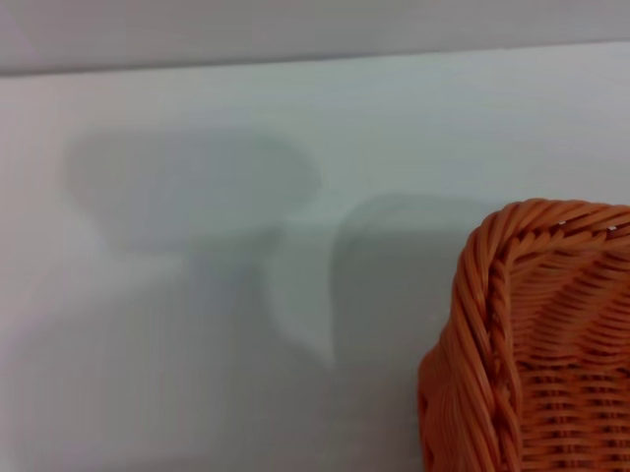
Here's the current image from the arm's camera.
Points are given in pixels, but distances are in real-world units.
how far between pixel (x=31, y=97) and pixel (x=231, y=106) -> My estimate is 10.2 cm.
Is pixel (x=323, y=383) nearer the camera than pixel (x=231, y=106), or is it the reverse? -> Closer: pixel (x=323, y=383)
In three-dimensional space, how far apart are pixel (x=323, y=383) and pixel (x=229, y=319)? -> They're about 5.2 cm apart.
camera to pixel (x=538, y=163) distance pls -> The camera is 32.9 cm from pixel (x=538, y=163).
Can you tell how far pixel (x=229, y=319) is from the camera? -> The depth is 28.0 cm.
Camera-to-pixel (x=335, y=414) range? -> About 27.3 cm.
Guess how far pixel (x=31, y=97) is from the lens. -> Looks like 31.2 cm.
